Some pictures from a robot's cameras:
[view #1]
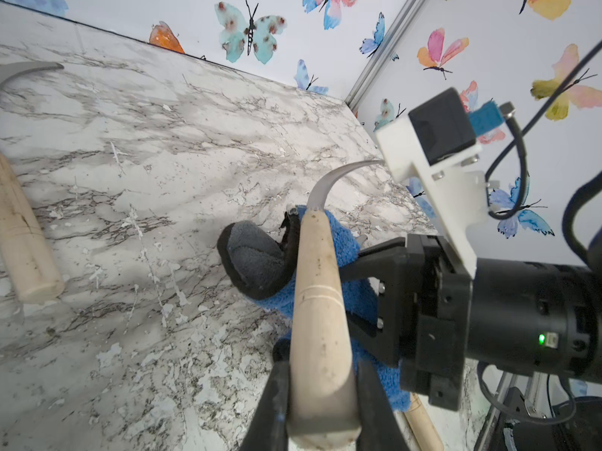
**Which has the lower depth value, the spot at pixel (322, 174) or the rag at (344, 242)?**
The rag at (344, 242).

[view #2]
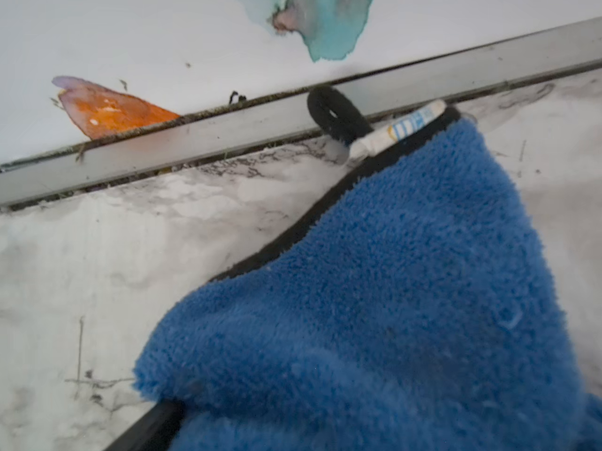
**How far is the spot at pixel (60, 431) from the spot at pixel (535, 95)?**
22.2 cm.

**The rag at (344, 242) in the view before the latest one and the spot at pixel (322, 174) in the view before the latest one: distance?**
32.9 cm.

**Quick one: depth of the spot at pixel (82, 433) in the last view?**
12.9 cm.

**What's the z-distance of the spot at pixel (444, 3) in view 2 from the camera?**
12.5 cm.

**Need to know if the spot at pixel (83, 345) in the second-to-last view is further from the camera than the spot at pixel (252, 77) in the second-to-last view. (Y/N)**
N.

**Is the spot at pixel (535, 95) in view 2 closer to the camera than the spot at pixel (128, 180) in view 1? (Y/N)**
Y.

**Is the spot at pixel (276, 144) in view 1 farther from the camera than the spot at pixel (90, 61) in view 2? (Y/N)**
Y.

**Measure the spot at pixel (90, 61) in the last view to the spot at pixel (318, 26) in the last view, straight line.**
10.2 cm.

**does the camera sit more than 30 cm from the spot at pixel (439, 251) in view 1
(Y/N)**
N.

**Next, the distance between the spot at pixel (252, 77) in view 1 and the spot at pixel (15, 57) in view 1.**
35.3 cm.

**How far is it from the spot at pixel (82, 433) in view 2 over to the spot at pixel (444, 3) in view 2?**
21.5 cm.

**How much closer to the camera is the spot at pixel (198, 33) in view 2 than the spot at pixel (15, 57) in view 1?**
16.2 cm.

